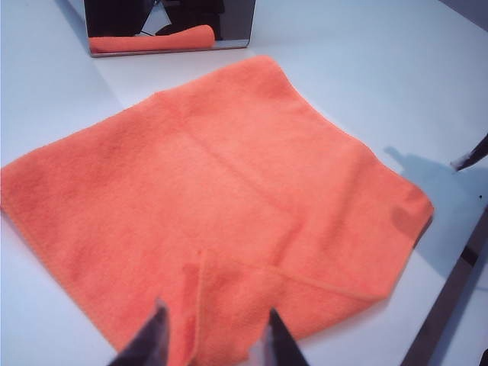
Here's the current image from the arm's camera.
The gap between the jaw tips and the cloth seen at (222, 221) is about seventeen centimetres.
